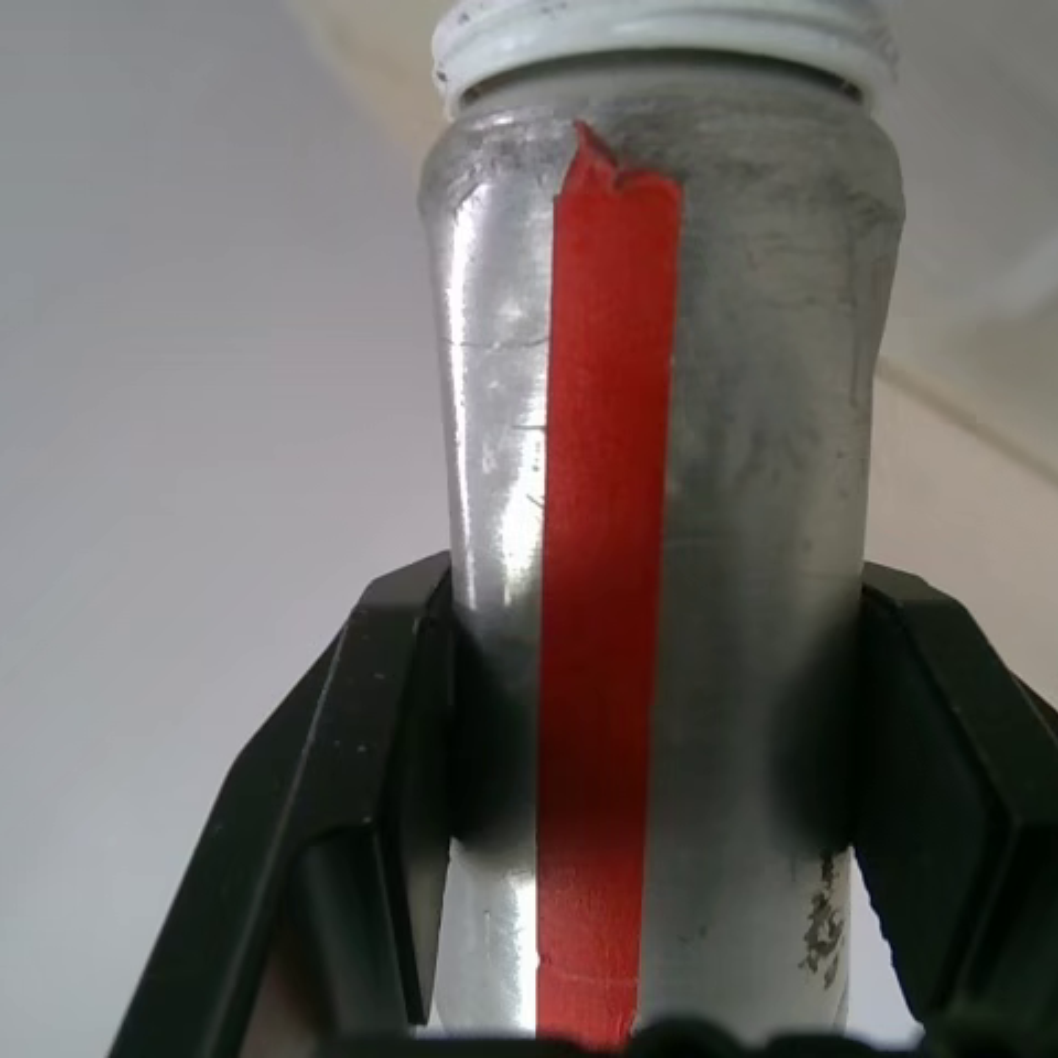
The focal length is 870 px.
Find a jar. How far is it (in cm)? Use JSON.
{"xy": [653, 441], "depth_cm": 6.9}
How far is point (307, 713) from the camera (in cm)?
6.9
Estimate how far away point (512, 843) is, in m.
0.08
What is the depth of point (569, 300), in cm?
6.8
